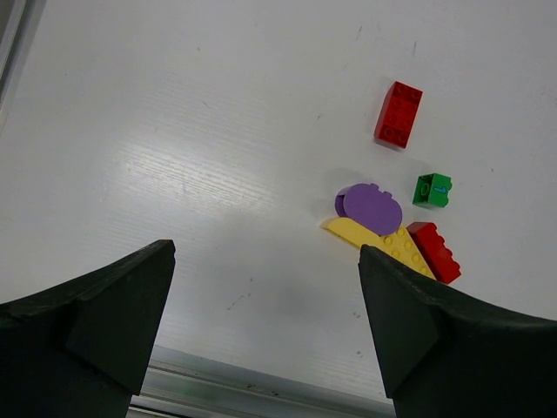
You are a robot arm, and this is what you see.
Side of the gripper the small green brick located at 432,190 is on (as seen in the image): right
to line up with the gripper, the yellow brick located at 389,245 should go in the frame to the left.
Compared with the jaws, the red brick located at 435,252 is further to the right in the image.
